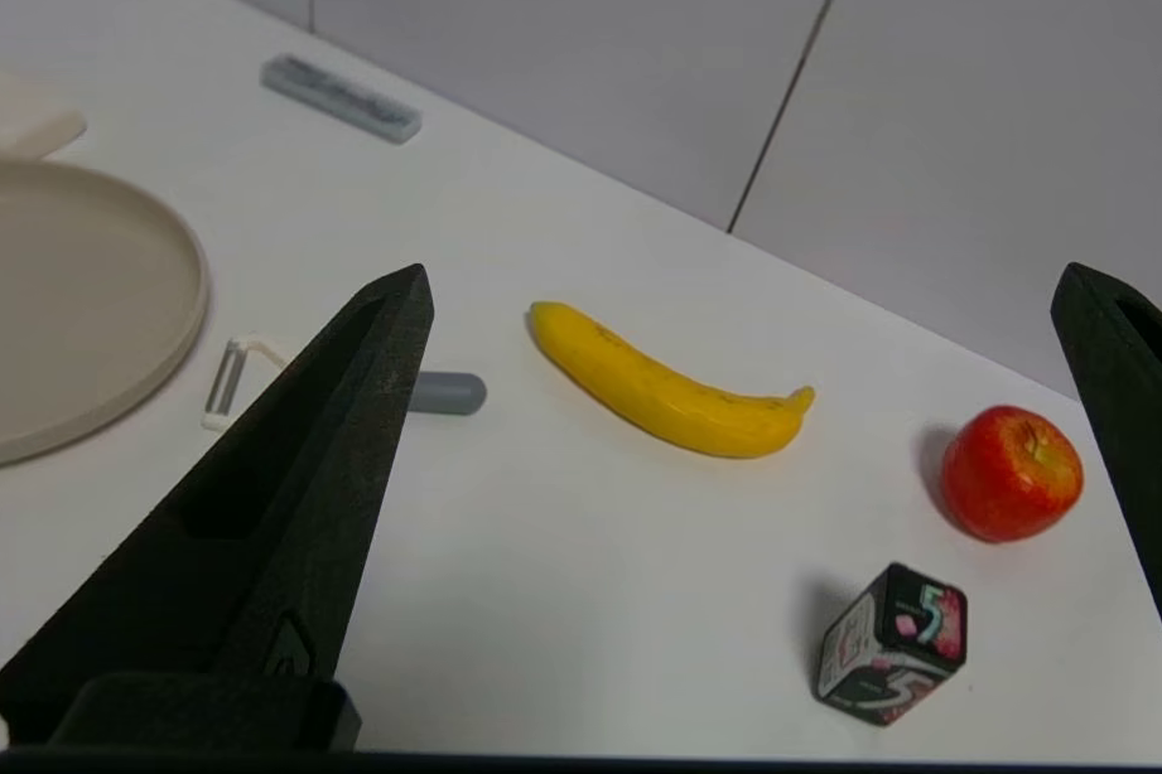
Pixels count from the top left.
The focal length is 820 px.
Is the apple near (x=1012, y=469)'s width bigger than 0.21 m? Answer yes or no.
no
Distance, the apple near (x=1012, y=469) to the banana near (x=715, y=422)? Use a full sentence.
The distance from the apple near (x=1012, y=469) to the banana near (x=715, y=422) is 0.179 m.
